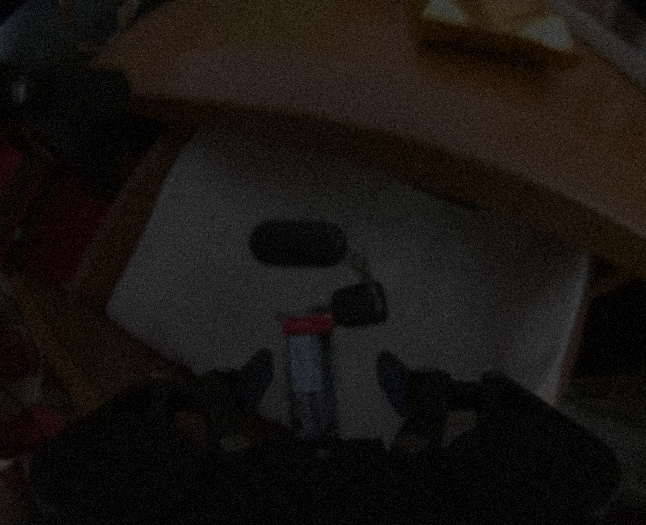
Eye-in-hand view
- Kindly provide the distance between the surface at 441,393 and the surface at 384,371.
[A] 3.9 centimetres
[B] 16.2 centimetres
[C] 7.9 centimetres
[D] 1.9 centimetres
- [A] 3.9 centimetres
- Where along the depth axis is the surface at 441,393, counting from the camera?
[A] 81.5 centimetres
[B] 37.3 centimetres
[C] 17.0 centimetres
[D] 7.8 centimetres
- [D] 7.8 centimetres
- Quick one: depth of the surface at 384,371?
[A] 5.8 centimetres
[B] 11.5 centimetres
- [B] 11.5 centimetres
